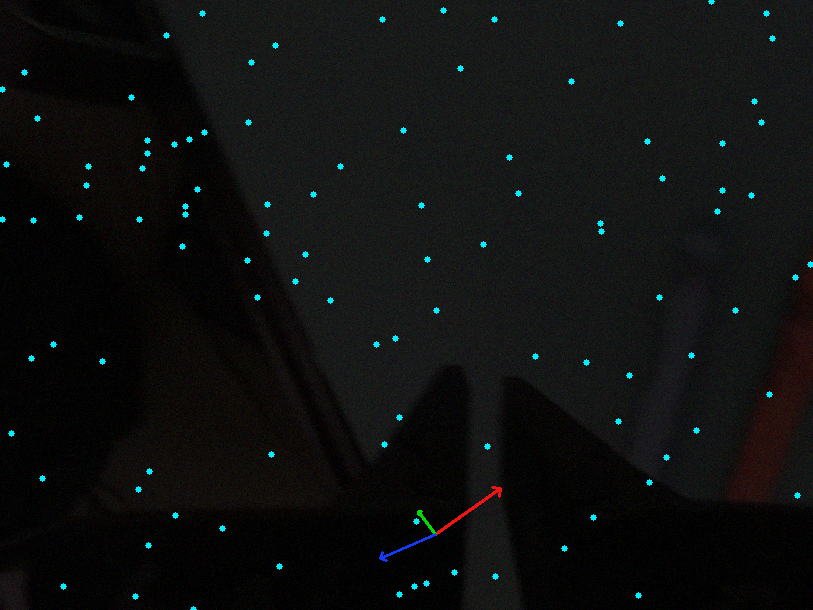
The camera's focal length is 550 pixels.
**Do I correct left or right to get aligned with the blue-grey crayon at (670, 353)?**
right

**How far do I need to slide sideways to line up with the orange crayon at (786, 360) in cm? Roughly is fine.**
right: 7 cm

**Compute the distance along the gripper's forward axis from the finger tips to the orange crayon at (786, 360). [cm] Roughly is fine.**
2 cm

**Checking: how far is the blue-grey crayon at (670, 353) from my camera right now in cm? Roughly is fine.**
14 cm

